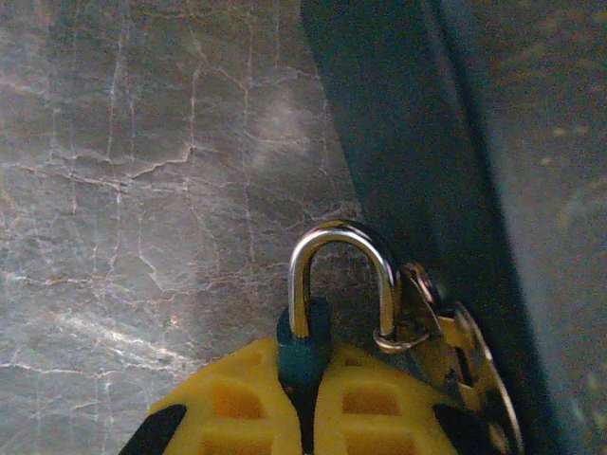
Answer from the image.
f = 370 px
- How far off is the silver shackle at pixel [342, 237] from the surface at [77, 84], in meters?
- About 0.085 meters.
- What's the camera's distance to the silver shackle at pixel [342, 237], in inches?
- About 2.9 inches.
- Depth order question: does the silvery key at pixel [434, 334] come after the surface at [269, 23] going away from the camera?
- No.
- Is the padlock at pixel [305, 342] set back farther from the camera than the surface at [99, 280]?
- No.
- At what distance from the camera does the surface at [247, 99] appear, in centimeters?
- About 10.3 centimeters.
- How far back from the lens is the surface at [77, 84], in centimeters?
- About 10.0 centimeters.
